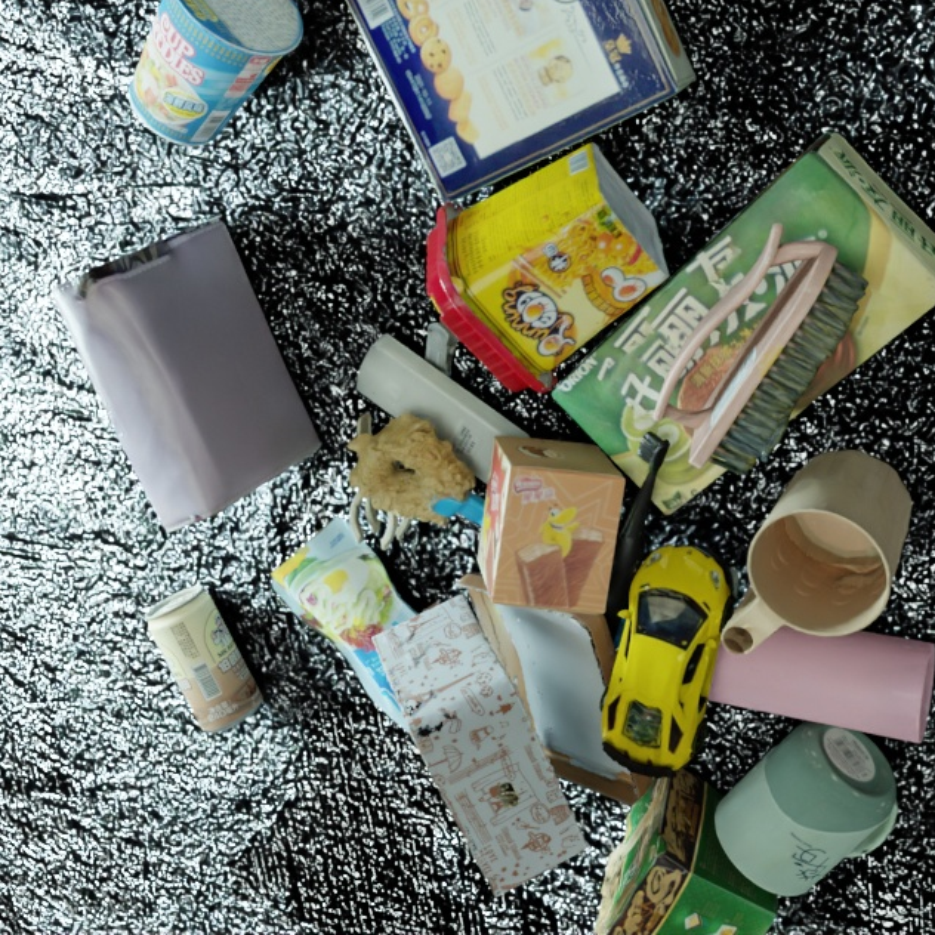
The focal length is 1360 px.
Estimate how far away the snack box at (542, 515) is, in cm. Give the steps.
Edge pixels: (561, 441), (538, 609)
Actual size ~ 11.4 cm
Apparent size = sqrt((561 - 538)**2 + (609 - 441)**2) = 170 px
Depth = focal length * actual size / apparent size = 1360 * 11.4 / 170 = 91.2 cm
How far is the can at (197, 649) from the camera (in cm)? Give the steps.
Edge pixels: (169, 596), (237, 722)
Actual size ~ 12.3 cm
Apparent size = sqrt((237 - 169)**2 + (722 - 596)**2) = 143 px
Depth = focal length * actual size / apparent size = 1360 * 12.3 / 143 = 117.0 cm
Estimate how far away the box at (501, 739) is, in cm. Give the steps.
Edge pixels: (420, 612), (576, 855)
Actual size ~ 20.9 cm
Apparent size = sqrt((576 - 420)**2 + (855 - 612)**2) = 289 px
Depth = focal length * actual size / apparent size = 1360 * 20.9 / 289 = 98.4 cm
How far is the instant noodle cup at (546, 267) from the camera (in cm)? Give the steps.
Edge pixels: (455, 336), (622, 179)
Actual size ~ 14.5 cm
Apparent size = sqrt((622 - 455)**2 + (336 - 179)**2) = 229 px
Depth = focal length * actual size / apparent size = 1360 * 14.5 / 229 = 86.1 cm
